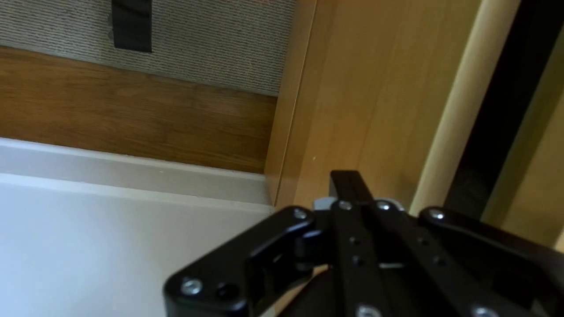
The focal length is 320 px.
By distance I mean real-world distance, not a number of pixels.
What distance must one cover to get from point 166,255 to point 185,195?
0.610 feet

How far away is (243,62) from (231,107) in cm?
11.1

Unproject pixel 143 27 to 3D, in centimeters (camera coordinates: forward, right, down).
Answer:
(63.1, -27.5, -25.9)

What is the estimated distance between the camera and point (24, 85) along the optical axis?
0.699 m

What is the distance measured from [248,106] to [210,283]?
0.731 m

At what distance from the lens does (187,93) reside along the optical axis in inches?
29.95

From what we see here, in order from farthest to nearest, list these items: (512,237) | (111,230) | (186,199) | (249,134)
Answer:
(249,134), (186,199), (111,230), (512,237)

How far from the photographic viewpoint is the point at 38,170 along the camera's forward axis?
65.5cm

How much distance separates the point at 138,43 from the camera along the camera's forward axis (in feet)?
2.098

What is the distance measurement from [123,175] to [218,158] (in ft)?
0.727

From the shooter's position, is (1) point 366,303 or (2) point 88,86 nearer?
(1) point 366,303

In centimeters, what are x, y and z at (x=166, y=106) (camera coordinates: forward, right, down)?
(76.3, -27.7, -12.6)

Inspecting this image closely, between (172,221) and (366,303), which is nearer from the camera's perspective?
(366,303)

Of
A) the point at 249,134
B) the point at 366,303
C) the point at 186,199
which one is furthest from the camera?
the point at 249,134

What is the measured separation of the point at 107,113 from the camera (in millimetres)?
745

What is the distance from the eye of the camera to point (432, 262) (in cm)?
8.8

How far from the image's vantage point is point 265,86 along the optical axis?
0.784 m

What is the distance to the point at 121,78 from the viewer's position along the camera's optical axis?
0.726 m

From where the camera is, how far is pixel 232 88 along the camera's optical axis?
774 millimetres

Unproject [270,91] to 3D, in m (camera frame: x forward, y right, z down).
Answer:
(0.790, -0.034, -0.166)

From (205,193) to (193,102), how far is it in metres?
0.219

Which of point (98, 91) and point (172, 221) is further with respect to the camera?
point (98, 91)

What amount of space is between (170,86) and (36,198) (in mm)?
345
